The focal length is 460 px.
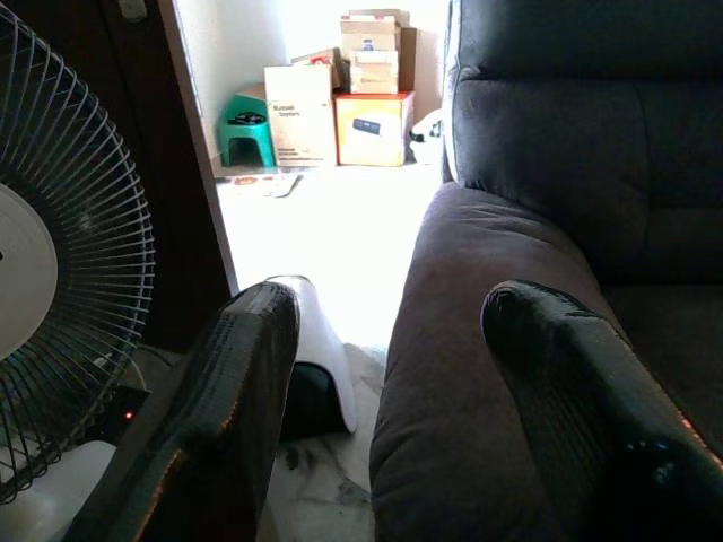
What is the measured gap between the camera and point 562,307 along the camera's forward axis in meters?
0.081

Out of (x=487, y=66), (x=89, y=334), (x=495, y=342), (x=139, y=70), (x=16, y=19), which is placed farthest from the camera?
(x=139, y=70)

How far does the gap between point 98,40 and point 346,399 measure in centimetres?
88.9

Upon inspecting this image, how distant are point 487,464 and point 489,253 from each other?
0.304m

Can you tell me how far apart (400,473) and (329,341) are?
69.1 cm

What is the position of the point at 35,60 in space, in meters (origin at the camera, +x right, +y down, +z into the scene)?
(-0.216, -0.136, 0.295)

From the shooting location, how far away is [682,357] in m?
0.571

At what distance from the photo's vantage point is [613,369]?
0.062 metres

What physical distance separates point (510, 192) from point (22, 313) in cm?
66.8

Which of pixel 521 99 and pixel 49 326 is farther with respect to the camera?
pixel 521 99

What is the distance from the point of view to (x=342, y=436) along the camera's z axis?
103.0cm

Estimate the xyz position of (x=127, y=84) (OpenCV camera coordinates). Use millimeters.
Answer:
(-480, -370, 905)

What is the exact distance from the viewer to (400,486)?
12.98 inches

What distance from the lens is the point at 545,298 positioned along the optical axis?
0.290 ft

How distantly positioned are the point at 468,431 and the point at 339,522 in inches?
25.49

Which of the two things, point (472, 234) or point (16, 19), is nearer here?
point (16, 19)

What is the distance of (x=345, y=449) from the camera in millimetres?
1000

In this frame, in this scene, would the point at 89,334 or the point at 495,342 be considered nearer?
the point at 495,342

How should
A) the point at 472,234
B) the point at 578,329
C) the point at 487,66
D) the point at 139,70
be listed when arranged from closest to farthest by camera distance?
the point at 578,329 → the point at 472,234 → the point at 487,66 → the point at 139,70

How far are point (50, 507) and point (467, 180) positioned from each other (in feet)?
2.370

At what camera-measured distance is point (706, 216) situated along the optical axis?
712 millimetres

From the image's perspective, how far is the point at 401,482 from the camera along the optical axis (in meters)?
0.330

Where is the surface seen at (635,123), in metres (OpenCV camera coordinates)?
(0.409, -0.222, 0.693)
